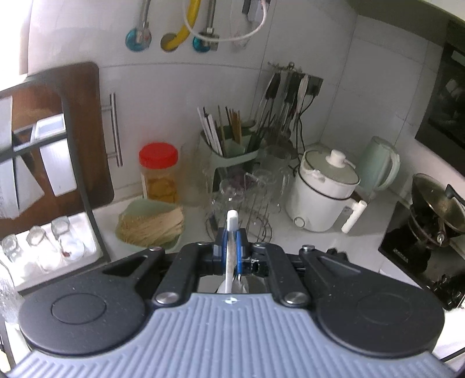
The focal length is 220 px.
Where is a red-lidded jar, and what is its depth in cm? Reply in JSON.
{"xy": [157, 158], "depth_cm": 45.4}
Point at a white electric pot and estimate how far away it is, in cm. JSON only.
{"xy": [312, 210], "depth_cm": 55.0}
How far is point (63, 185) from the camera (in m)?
0.266
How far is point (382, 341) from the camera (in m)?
0.033
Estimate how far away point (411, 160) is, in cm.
78.9
